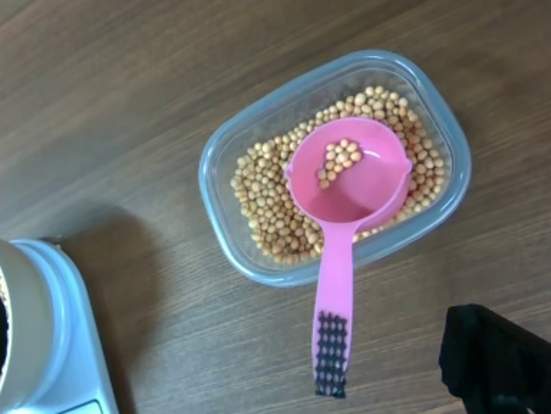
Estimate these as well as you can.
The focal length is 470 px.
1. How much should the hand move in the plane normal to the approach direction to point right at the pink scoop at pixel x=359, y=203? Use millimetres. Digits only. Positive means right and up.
(82, -85)
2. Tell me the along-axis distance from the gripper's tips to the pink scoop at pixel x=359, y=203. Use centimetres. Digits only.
19.4
